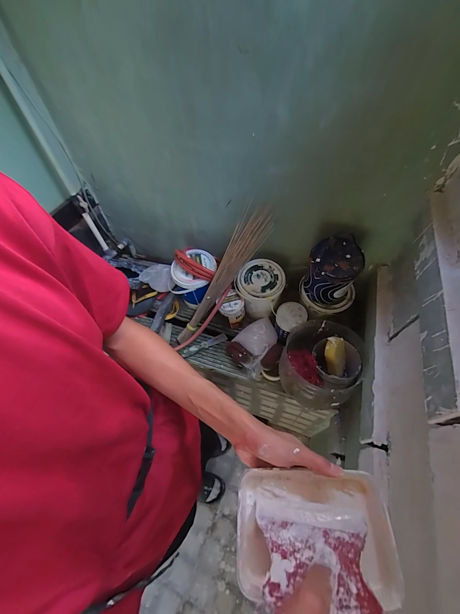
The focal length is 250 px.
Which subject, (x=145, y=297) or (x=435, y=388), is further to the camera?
(x=145, y=297)

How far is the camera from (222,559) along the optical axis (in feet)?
3.398

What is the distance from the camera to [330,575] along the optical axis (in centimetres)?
22.5

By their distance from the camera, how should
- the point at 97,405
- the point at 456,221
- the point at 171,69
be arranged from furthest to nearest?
the point at 171,69 → the point at 456,221 → the point at 97,405

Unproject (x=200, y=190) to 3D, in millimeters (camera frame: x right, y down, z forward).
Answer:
(-103, -402, 868)

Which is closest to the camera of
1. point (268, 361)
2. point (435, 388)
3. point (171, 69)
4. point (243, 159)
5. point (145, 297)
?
point (435, 388)

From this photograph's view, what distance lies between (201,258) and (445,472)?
2.827ft

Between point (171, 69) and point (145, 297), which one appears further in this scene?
point (145, 297)

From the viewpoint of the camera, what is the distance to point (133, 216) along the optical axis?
3.443ft

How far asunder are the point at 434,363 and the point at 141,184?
968 millimetres

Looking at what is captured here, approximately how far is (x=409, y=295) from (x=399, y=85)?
1.476ft

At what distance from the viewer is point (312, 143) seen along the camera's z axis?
0.651 metres

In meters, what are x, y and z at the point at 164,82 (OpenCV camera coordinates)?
(-0.167, -0.571, 0.642)

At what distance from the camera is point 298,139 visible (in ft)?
2.135

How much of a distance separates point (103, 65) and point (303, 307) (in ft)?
2.903

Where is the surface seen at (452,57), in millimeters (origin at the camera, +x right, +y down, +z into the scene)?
(386, -432, 437)

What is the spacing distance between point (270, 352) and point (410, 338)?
425 mm

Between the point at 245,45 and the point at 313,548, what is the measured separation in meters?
0.971

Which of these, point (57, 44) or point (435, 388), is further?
point (57, 44)

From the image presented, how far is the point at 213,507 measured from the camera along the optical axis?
1117 millimetres

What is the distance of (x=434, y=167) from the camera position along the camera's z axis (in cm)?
58.7

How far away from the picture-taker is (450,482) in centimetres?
33.5

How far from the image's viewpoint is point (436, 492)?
0.352 metres
